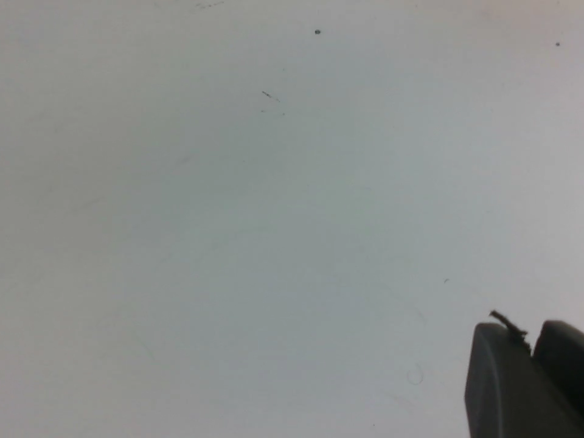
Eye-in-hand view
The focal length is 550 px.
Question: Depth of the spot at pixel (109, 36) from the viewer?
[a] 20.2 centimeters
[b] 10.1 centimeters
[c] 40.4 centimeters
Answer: c

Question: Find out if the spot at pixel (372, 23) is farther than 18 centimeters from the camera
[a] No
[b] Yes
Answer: b

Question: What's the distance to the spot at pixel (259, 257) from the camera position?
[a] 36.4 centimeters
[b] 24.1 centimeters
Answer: a

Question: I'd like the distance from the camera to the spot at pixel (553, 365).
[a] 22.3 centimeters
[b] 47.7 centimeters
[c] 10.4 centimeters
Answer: c

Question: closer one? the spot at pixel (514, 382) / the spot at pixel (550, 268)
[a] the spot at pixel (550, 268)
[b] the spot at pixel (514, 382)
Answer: b

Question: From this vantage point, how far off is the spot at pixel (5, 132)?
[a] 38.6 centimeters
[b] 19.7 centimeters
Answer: a

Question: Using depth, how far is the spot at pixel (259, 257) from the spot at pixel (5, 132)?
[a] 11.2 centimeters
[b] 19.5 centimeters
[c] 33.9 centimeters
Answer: b

